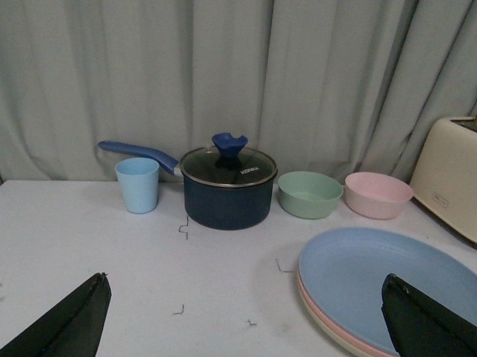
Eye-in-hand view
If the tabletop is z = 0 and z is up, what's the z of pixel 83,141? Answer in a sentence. It's 106 mm up.
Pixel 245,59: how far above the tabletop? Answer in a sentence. It's 257 mm up.
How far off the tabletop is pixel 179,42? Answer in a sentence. Its height is 281 mm.
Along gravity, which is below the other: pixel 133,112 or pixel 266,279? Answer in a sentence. Pixel 266,279 is lower.
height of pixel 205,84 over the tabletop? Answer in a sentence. It's 216 mm up.
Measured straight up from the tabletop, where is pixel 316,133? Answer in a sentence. It's 127 mm up.
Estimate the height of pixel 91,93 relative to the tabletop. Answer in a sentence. Its height is 197 mm.
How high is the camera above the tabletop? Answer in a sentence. It's 323 mm up.
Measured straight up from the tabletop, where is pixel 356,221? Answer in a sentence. It's 0 mm up.
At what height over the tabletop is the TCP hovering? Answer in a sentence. I'd estimate 254 mm.
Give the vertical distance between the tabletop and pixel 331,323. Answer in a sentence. It's 33 mm up.
